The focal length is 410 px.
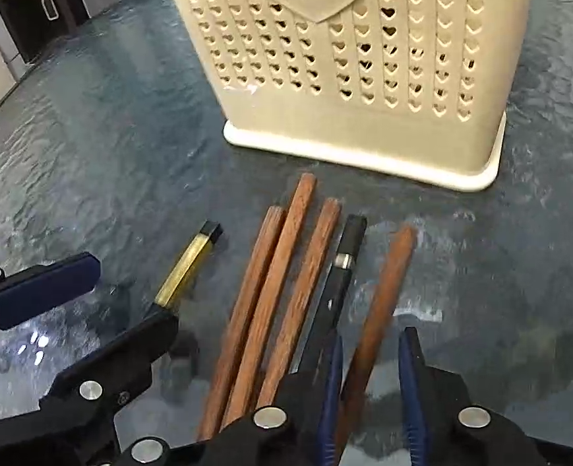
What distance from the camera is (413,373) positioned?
0.299 ft

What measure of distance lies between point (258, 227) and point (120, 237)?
0.236 ft

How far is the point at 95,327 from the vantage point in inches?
6.36

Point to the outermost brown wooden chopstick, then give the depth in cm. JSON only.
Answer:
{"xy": [376, 311], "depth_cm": 13.1}

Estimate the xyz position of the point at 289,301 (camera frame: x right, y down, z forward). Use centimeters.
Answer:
(0.1, 2.5, 14.6)

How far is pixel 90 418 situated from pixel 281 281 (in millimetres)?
82

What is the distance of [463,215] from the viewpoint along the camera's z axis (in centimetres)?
15.1

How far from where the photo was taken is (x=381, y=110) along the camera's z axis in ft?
0.471

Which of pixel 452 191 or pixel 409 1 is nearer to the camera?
pixel 409 1

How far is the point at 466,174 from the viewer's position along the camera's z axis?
0.497 ft

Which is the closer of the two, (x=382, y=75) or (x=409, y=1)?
(x=409, y=1)

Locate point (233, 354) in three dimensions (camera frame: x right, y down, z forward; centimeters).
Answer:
(-1.9, 4.0, 13.3)

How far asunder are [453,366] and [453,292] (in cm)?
2.8

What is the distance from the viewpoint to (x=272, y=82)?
159 millimetres

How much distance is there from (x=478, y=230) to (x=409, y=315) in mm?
45

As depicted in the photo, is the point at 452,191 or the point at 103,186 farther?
the point at 103,186

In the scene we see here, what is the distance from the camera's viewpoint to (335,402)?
88 mm

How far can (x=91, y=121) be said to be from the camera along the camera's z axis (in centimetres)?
25.9
